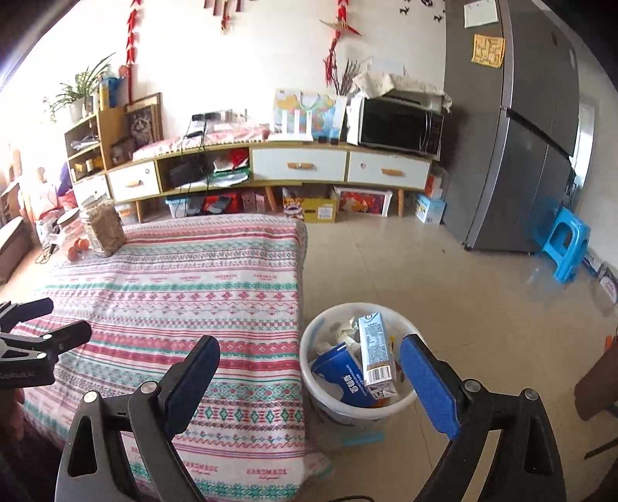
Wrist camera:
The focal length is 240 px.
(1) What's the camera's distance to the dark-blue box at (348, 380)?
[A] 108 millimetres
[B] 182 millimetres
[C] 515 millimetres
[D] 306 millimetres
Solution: [D] 306 millimetres
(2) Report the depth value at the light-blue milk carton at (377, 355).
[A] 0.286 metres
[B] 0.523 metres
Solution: [A] 0.286 metres
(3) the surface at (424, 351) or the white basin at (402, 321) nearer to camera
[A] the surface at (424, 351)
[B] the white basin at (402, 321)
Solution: [A] the surface at (424, 351)
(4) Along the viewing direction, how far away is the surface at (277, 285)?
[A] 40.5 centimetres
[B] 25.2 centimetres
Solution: [A] 40.5 centimetres
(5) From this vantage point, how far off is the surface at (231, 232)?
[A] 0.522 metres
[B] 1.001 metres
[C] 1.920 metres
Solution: [A] 0.522 metres
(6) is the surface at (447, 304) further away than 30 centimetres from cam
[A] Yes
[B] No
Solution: [A] Yes
